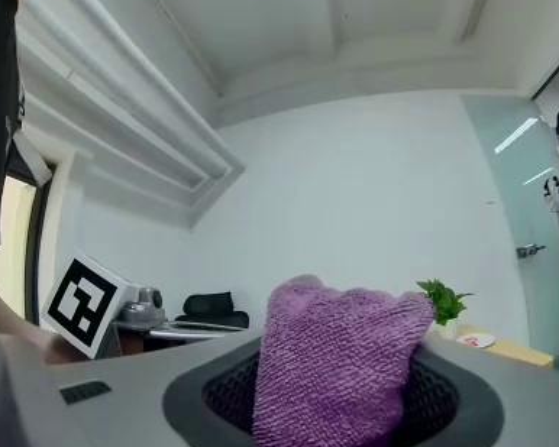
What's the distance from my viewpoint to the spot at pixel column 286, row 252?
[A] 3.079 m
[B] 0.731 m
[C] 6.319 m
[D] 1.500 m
D
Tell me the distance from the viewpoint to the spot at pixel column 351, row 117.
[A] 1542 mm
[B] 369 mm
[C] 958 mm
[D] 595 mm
A
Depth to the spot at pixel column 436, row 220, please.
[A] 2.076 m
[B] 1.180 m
B
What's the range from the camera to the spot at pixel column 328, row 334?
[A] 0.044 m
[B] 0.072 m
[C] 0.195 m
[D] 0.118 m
B
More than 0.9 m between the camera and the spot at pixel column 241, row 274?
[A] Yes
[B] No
A
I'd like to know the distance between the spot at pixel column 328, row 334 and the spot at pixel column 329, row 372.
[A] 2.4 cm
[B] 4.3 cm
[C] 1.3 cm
C
